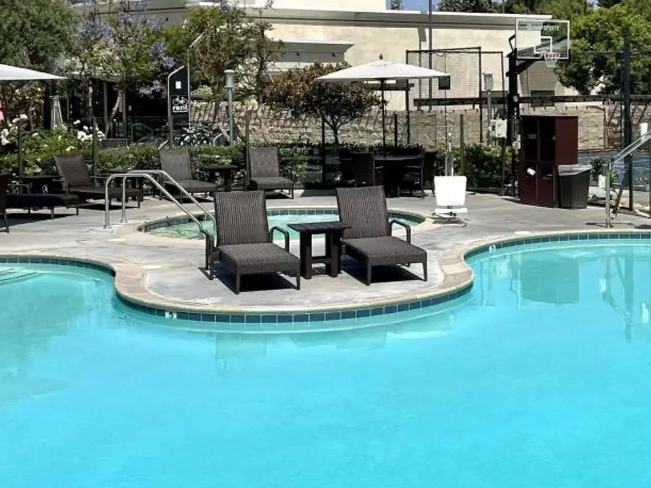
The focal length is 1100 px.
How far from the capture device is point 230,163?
20.7 meters

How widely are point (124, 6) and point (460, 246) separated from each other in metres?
22.3

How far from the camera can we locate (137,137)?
27.5 metres

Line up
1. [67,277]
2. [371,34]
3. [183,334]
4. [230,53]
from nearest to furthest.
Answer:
[183,334]
[67,277]
[230,53]
[371,34]

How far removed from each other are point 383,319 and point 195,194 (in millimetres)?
8094

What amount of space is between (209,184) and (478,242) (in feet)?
20.0

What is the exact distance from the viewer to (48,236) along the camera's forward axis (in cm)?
1658

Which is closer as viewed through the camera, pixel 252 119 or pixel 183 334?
pixel 183 334

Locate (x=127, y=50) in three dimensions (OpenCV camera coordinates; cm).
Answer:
(-528, -522, 3030)

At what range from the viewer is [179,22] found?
40161mm

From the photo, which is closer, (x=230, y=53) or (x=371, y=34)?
(x=230, y=53)

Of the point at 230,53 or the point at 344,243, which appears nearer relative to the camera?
the point at 344,243

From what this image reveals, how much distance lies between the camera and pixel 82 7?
1542 inches

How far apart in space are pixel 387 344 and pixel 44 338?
343cm

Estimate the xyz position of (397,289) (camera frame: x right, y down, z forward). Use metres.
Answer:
(0.79, 0.49, 12.11)

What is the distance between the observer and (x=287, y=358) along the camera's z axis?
34.2 ft

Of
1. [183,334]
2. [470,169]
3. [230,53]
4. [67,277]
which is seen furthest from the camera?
[230,53]

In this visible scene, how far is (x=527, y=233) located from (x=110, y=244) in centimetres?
580

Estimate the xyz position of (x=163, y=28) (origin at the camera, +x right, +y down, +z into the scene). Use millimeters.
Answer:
(-4933, -6633, 34326)

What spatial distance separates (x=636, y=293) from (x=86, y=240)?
7712mm

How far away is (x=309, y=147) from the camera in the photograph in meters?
23.4

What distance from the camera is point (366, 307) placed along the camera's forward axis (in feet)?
37.6

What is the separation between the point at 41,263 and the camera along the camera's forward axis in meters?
14.9
